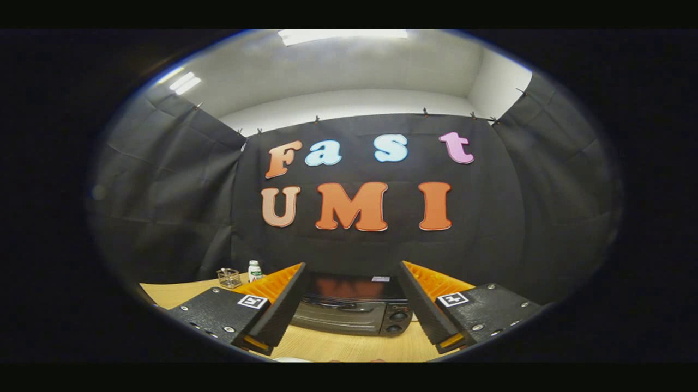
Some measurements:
Point (356, 306) — depth?

Around 299 mm

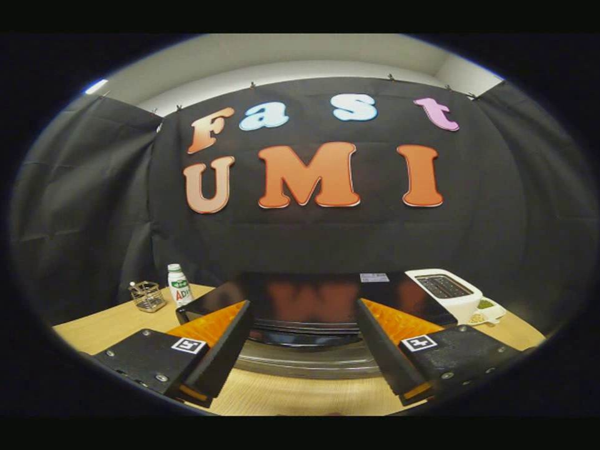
The square black-and-white marker seen at (188, 345) — depth?

Around 67 mm

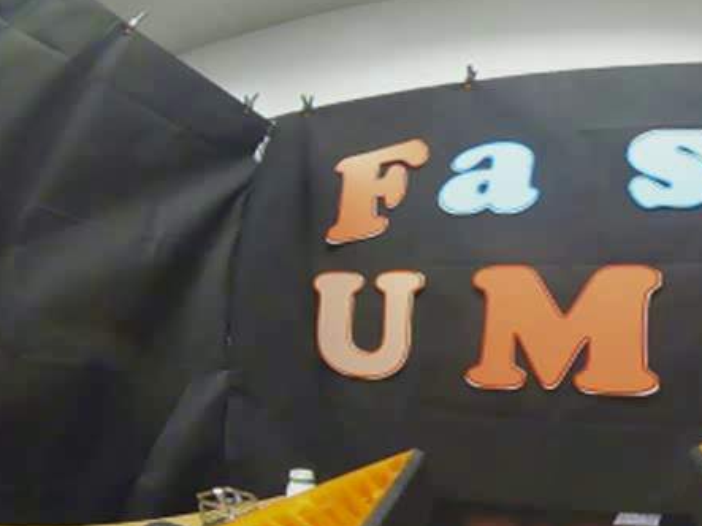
Point (623, 347) — depth?

Around 799 mm

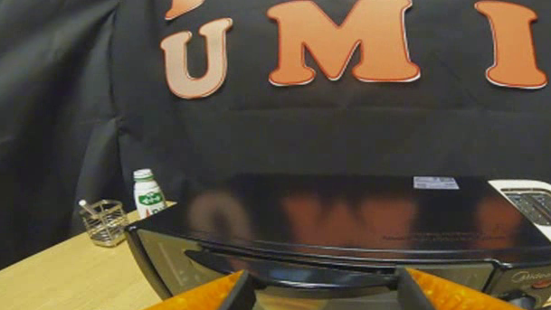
Point (370, 27) — depth?

Around 608 mm

